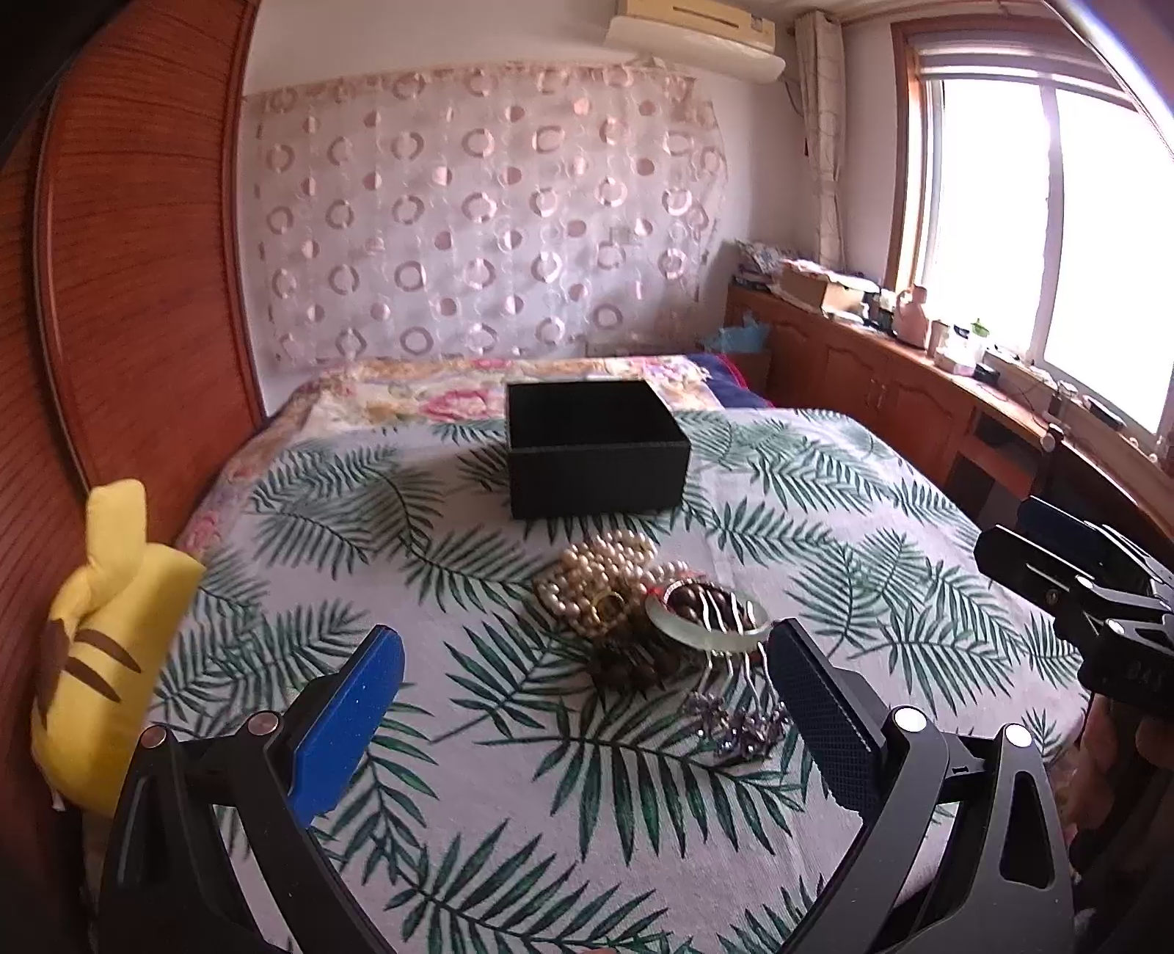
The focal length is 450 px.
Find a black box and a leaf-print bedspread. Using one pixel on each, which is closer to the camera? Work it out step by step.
Black box: pixel (580, 432), depth ≈ 41.1 cm
Leaf-print bedspread: pixel (519, 806), depth ≈ 15.9 cm
Comparison: 15.9 < 41.1
Answer: leaf-print bedspread
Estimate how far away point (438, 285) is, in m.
1.83
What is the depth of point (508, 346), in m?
2.09
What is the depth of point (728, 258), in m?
2.03
